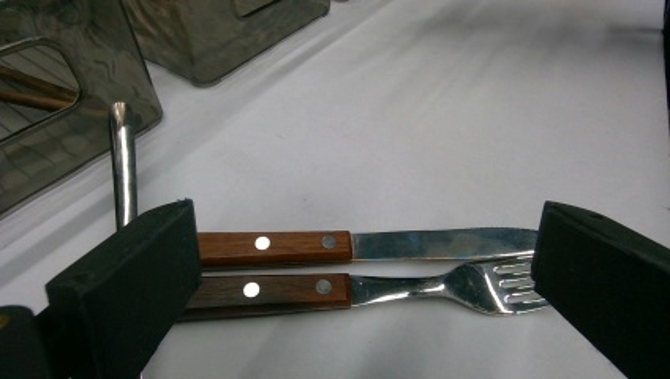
The distance between the camera and the wood-handled knife seen at (427, 243) comes out to 15.2 centimetres.
In camera coordinates, the surface at (307, 297) has a depth of 12.7 centimetres.
Looking through the camera, the surface at (18, 291) is about 13.0 centimetres away.
The z-distance from the camera to the surface at (108, 98) is 16.3 centimetres.
From where the picture was taken, the surface at (95, 201) is about 15.9 centimetres away.
